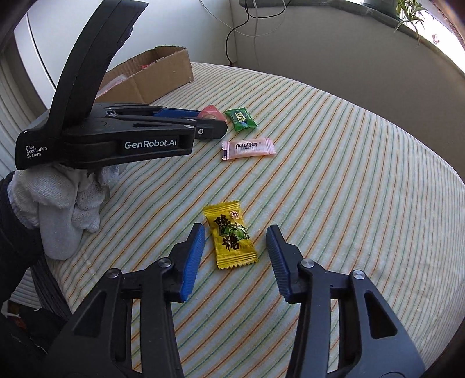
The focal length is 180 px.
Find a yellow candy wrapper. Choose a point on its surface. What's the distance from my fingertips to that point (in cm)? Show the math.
Where the fingertips would meet: at (234, 233), depth ≈ 12.9 cm
Yellow candy wrapper: at (230, 235), depth ≈ 11.8 cm
Ahead = object depth - fingertip depth = 11.8 - 12.9 = -1.1 cm
Right of the fingertips ≈ -0.3 cm
Down from the fingertips ≈ -0.1 cm
Straight-line distance = √(ahead² + right² + down²) = √((-1.1)² + (-0.3)² + (-0.1)²) = 1.1 cm
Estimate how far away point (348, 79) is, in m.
0.392
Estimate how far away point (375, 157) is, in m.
0.147
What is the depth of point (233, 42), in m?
0.540
